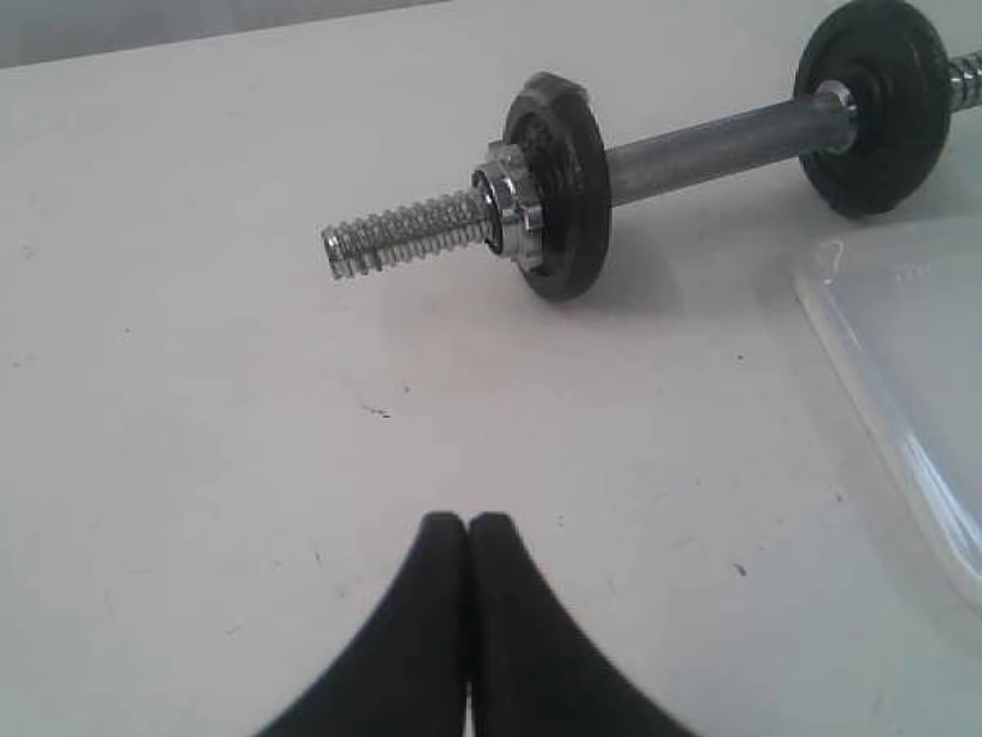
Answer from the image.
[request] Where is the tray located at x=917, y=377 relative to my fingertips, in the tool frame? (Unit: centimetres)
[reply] Shift 17.1 centimetres to the right, 4.2 centimetres down and 18.1 centimetres forward.
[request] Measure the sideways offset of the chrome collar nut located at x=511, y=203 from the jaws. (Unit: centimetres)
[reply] I'd say 2.1 centimetres to the right.
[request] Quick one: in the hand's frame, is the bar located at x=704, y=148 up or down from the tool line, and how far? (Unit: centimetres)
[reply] The up/down offset of the bar located at x=704, y=148 from the tool axis, in the gripper's own frame, is 3.4 centimetres up.
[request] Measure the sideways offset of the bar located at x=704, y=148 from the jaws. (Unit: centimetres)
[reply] I'd say 10.5 centimetres to the right.
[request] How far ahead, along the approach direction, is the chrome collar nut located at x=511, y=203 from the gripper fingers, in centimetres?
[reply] Approximately 22.6 centimetres.
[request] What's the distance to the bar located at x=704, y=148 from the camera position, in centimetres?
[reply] Estimated at 34.8 centimetres.
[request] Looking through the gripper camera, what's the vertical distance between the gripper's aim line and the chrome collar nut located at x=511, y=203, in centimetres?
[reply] Around 1.5 centimetres up, I think.
